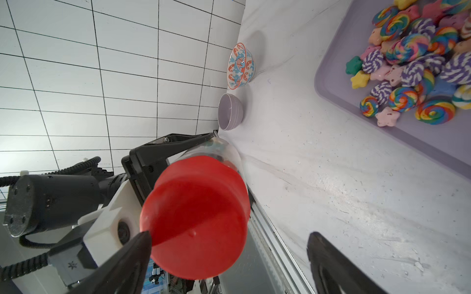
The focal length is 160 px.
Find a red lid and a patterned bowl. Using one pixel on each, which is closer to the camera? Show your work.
Red lid: pixel (195, 213), depth ≈ 8.9 cm
Patterned bowl: pixel (246, 63), depth ≈ 45.3 cm
Compare the depths: 8.9 < 45.3
Closer to the camera: red lid
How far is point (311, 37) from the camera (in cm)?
32.5
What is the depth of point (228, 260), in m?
0.094
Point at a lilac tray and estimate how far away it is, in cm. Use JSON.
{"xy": [334, 89], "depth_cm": 28.3}
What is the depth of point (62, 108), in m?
0.534
